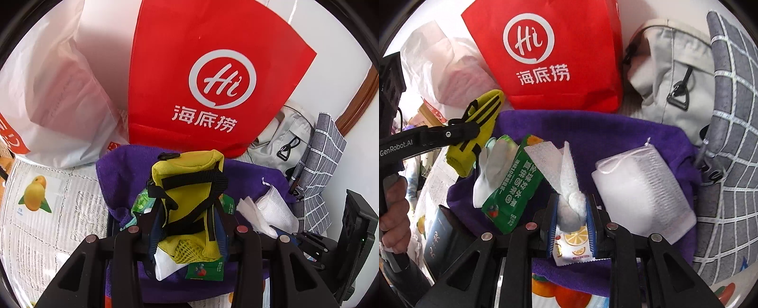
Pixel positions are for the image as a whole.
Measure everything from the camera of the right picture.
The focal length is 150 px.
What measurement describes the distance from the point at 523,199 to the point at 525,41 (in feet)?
0.699

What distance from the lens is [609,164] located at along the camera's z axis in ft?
0.489

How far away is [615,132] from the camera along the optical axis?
0.650 feet

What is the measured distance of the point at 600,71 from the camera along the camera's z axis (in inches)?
6.55

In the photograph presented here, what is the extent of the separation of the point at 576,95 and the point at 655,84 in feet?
0.403

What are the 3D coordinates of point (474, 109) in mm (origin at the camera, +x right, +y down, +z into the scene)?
(-104, -55, 124)

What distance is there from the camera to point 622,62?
18.2cm

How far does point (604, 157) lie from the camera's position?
19.5 cm

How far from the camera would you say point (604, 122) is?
19.8 centimetres

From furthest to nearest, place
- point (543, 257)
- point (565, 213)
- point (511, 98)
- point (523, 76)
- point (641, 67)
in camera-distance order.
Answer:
1. point (511, 98)
2. point (523, 76)
3. point (641, 67)
4. point (565, 213)
5. point (543, 257)

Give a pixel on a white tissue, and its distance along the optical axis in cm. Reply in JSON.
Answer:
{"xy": [568, 189], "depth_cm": 13.1}

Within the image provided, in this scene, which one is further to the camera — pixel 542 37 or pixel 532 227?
pixel 542 37

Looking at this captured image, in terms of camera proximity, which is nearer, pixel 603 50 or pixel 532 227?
pixel 532 227

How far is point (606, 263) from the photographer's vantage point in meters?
0.125

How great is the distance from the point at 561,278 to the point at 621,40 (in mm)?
313

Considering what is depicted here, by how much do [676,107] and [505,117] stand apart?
292 millimetres

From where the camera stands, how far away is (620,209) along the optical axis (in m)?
0.126

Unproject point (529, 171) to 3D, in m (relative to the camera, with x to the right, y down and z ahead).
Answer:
(-0.050, 0.012, 0.170)
